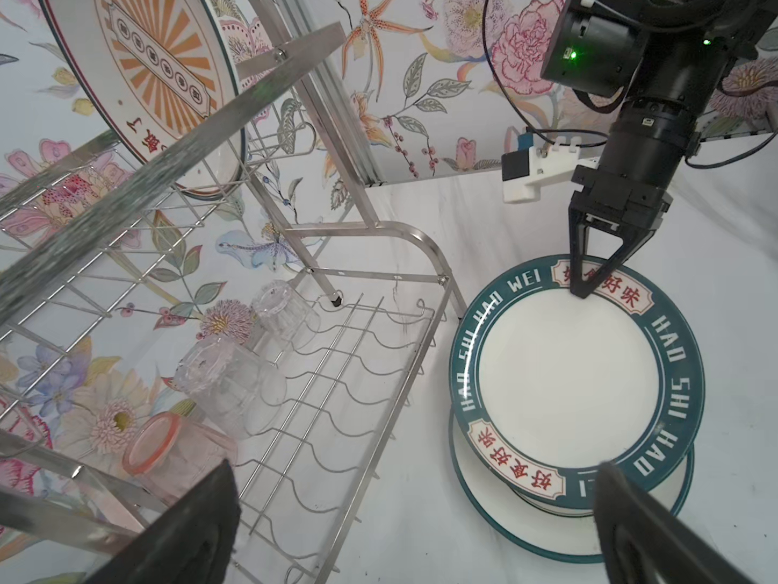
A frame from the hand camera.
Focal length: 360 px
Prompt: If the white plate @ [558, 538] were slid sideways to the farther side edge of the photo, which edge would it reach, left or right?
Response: left

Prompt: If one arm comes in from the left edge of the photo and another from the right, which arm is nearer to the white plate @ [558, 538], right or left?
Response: right

